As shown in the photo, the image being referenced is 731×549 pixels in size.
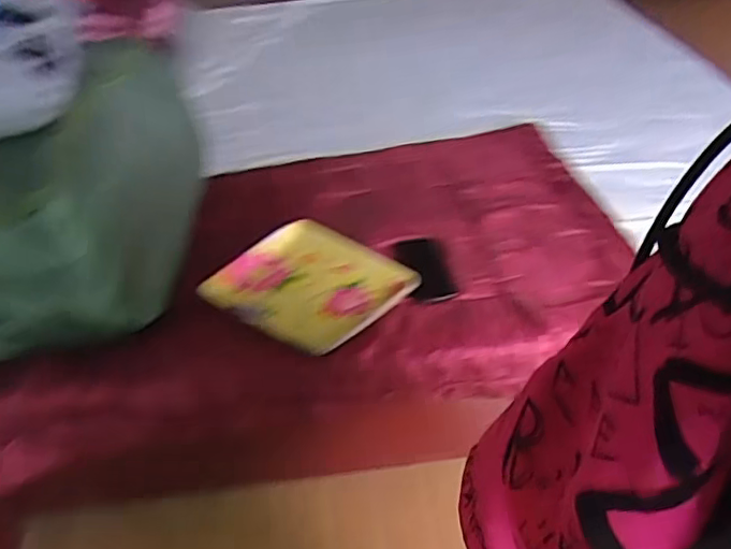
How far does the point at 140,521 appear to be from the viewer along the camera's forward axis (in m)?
1.165

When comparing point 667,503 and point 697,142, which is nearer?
point 667,503

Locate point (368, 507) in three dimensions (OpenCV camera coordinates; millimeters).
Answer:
(7, 441, 1159)

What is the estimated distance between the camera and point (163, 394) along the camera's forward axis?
0.937 meters

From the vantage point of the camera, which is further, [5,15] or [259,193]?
[259,193]

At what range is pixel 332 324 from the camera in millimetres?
1000

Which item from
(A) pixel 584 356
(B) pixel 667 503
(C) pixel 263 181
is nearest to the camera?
(B) pixel 667 503

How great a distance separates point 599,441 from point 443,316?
2.631 ft

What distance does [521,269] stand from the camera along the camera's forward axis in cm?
111.0

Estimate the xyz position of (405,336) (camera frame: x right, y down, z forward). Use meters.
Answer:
(0.063, 0.098, 0.973)

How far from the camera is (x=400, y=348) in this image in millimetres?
961

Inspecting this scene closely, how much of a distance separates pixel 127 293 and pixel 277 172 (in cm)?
50.5

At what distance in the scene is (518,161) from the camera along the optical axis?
1.363 meters

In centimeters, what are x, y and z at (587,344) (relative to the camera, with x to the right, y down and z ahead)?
(9.7, 3.1, 27.2)

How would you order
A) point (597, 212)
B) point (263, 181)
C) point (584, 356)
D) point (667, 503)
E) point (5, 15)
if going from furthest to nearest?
1. point (263, 181)
2. point (597, 212)
3. point (5, 15)
4. point (584, 356)
5. point (667, 503)

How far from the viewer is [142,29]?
1.407 meters

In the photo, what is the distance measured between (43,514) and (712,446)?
1.300 meters

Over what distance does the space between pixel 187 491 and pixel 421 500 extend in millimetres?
455

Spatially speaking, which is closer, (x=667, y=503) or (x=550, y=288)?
(x=667, y=503)

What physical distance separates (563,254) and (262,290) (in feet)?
1.773

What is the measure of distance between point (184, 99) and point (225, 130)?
119 millimetres

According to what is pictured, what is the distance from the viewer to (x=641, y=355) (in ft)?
0.699

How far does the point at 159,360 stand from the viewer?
941 mm
